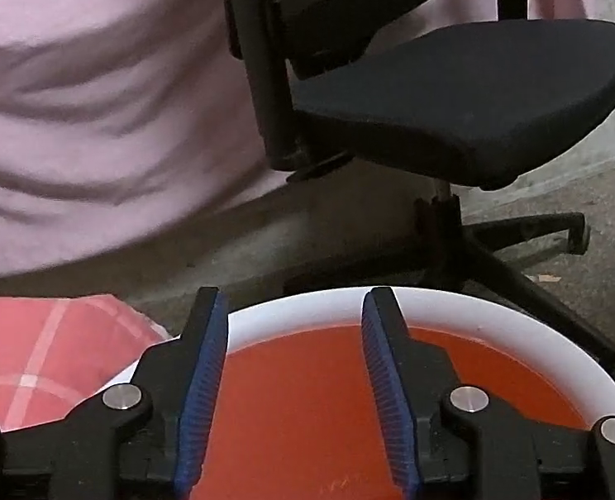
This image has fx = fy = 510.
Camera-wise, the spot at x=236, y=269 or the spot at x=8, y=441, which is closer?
The spot at x=8, y=441
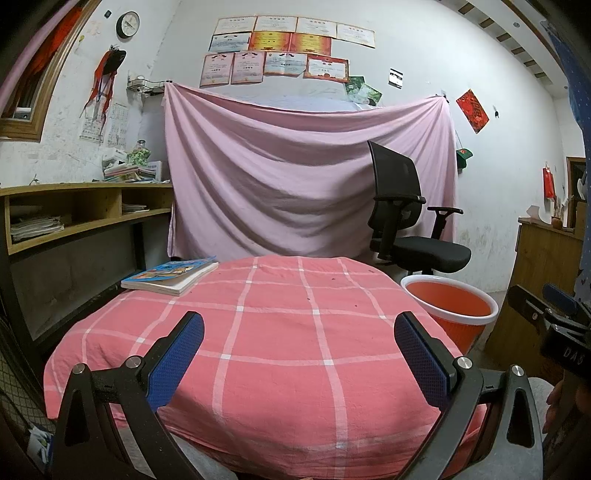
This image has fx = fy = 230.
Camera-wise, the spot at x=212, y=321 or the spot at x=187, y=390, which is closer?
The spot at x=187, y=390
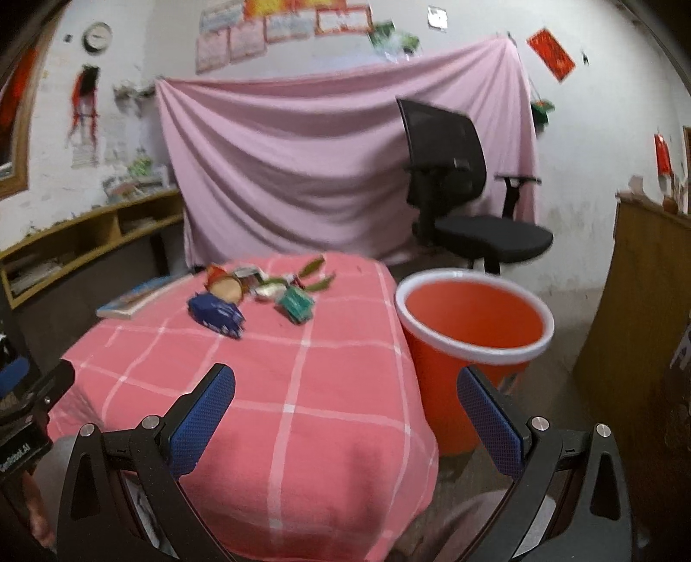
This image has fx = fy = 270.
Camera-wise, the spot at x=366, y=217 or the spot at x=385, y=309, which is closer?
The spot at x=385, y=309
